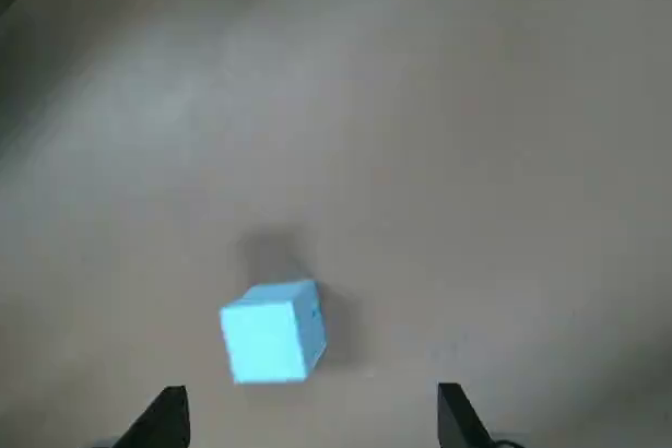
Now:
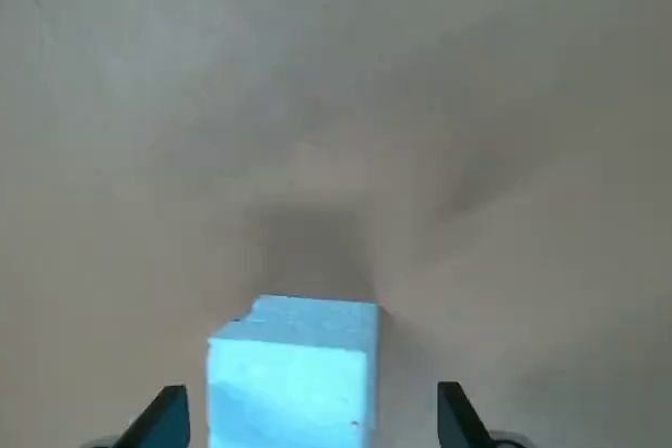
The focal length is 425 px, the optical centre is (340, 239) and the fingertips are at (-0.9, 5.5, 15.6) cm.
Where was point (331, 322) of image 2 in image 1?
[285, 292]
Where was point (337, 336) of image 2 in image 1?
[283, 295]
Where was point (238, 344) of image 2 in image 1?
[235, 310]
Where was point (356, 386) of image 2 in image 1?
[293, 318]
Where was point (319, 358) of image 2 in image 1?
[273, 308]
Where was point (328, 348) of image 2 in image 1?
[276, 302]
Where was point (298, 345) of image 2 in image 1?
[264, 304]
